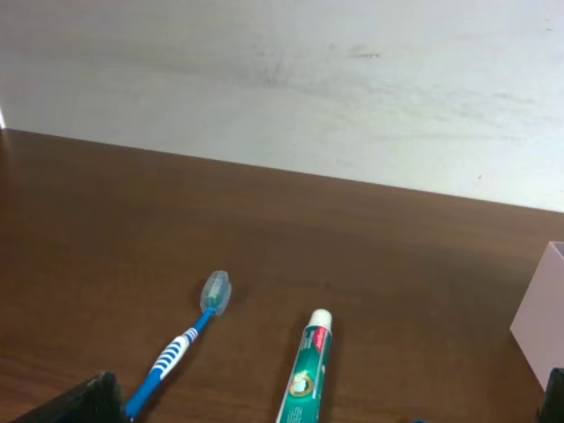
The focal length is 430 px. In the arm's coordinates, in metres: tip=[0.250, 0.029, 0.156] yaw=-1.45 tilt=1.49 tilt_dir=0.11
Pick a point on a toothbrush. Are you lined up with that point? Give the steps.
Toothbrush: pixel (219, 287)
Where the gripper would land if lowered straight down: below the picture
Offset right in the picture ≈ -0.078 m
Offset up in the picture ≈ 0.219 m
Picture right, in the arm's axes = (cos(yaw), sin(yaw)) = (cos(-1.45), sin(-1.45)) = (0.121, -0.993)
Picture up, in the arm's axes = (-sin(yaw), cos(yaw)) = (0.993, 0.121)
Move = offset right × picture right + offset up × picture up = -0.078 × (0.121, -0.993) + 0.219 × (0.993, 0.121) = (0.208, 0.104) m
Target = tip + move = (0.250, 0.029) + (0.208, 0.104) = (0.458, 0.133) m
Length of the move = √(0.208² + 0.104²) = 0.233 m
Lined up (within 0.02 m)? 0.233 ≥ 0.02, so no
